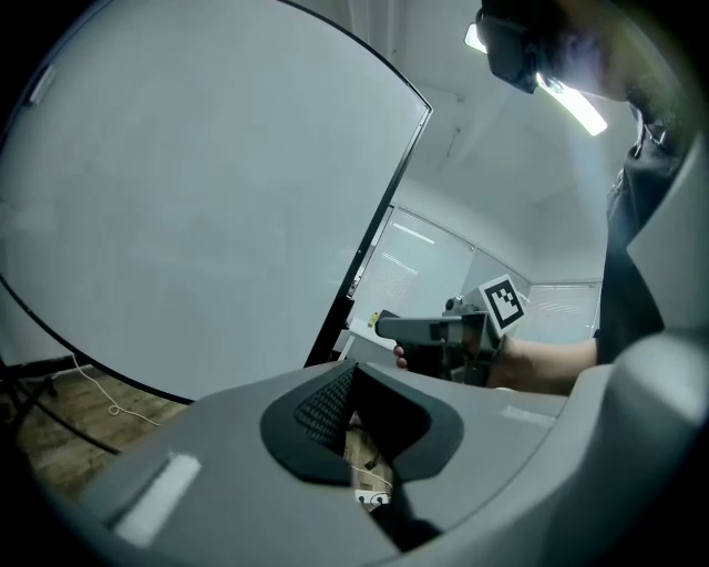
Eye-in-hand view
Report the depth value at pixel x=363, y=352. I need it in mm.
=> 2003 millimeters
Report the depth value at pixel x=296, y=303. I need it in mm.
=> 279 millimeters
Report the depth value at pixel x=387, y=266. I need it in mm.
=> 2229 millimeters
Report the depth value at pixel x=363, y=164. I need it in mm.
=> 276 millimeters
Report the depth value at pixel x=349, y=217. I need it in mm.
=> 289 millimeters
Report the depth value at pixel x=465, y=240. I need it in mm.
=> 2152 millimeters
